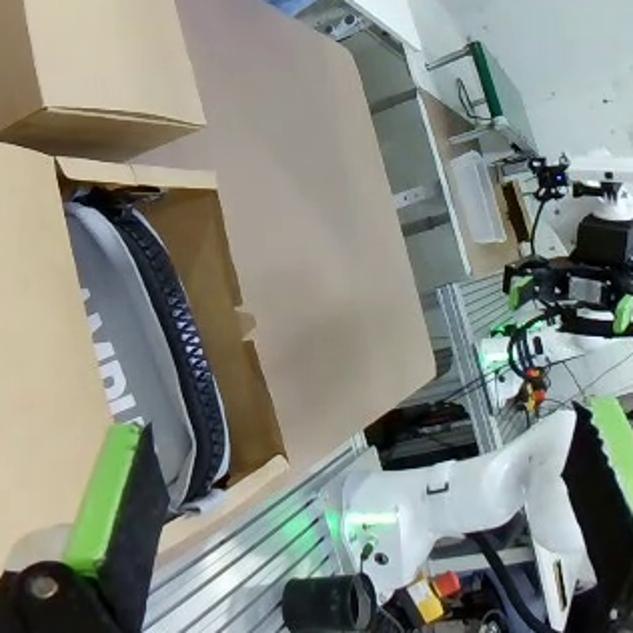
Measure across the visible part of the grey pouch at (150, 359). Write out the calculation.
Real size ≈ 19.2 cm
Endpoints: (101, 211), (197, 501)
Size in the image = √((197 - 101)² + (501 - 211)²) = 305 px
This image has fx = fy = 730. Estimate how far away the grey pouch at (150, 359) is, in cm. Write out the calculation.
Depth = focal length · real size / size in the image = 730 · 19.2 / 305 = 46.0 cm
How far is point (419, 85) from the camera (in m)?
2.023
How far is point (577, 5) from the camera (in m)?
3.418
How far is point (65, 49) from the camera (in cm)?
43.7
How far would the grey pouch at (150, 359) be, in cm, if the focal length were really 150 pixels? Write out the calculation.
Depth = focal length · real size / size in the image = 150 · 19.2 / 305 = 9.4 cm
